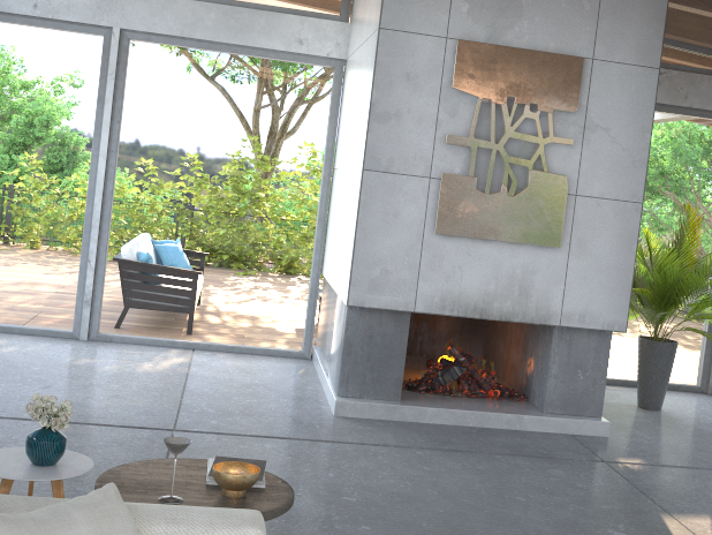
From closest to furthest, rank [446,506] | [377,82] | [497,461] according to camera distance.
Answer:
[446,506] → [497,461] → [377,82]

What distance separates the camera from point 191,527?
3.26 m

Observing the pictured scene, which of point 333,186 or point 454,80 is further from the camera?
point 333,186

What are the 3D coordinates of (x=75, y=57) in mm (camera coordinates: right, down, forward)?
(-2378, -1788, 8767)

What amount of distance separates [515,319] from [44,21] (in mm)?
4701

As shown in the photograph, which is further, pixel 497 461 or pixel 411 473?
pixel 497 461

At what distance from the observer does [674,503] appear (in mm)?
5855

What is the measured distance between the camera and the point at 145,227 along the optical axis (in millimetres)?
8975

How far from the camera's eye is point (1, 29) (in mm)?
8683

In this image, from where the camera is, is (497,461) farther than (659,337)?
No

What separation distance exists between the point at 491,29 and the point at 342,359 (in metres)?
2.52

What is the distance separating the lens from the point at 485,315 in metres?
7.18

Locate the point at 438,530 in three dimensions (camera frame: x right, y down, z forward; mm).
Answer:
(400, 1270, 4970)

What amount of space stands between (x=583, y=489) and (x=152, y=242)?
15.1 feet

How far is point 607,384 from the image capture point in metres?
9.55

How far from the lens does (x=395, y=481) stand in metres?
5.72

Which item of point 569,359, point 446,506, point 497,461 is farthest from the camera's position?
point 569,359

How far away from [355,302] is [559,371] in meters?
1.61

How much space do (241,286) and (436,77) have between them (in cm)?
303

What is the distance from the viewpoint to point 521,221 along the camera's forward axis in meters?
7.10

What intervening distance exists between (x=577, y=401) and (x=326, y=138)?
326 centimetres

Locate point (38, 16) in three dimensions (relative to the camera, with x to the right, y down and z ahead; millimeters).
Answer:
(-2654, -2101, 8650)

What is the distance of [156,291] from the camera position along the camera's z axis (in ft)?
29.6
